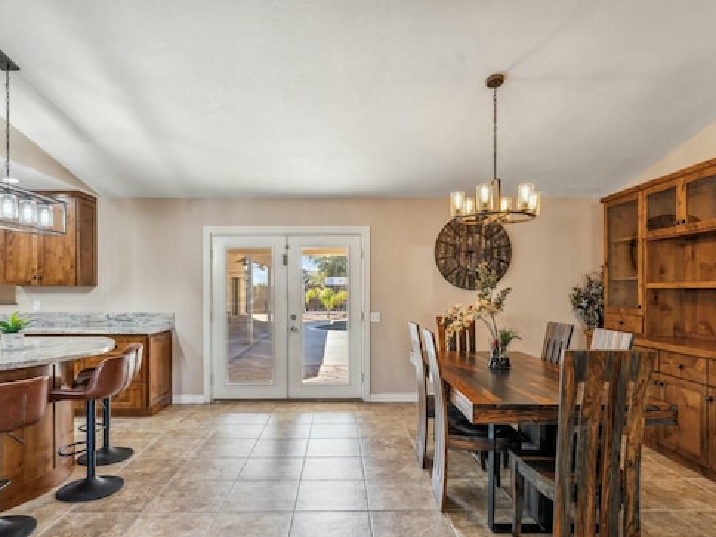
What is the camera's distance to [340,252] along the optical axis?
16.6ft

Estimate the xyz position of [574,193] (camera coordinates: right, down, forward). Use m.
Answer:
(2.44, -0.85, 4.98)

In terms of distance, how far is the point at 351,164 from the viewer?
4231 mm

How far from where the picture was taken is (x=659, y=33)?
9.03 ft

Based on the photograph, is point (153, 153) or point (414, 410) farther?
point (414, 410)

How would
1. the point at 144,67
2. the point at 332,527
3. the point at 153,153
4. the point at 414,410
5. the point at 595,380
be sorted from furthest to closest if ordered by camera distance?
the point at 414,410, the point at 153,153, the point at 144,67, the point at 332,527, the point at 595,380

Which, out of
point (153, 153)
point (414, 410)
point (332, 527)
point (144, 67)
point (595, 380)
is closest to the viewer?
point (595, 380)

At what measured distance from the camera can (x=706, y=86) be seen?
326 centimetres

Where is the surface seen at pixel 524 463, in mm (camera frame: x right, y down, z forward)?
(870, 1028, 2256)

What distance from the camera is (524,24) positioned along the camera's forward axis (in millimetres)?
2626

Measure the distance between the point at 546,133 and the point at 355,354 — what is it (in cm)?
300

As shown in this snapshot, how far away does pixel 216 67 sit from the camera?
2.92 meters

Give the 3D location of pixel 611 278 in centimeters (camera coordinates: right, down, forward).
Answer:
(258, 11, 448)

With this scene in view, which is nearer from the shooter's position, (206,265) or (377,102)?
(377,102)

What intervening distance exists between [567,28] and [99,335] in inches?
190

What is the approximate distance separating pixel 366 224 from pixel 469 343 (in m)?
1.85

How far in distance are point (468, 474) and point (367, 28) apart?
122 inches

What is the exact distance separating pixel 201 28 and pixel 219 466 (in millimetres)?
3028

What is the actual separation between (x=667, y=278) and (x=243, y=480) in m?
3.96

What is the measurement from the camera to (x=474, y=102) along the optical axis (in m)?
3.38

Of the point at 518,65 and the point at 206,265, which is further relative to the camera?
the point at 206,265

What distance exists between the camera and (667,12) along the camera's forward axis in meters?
2.61

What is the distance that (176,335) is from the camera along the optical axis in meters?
4.91
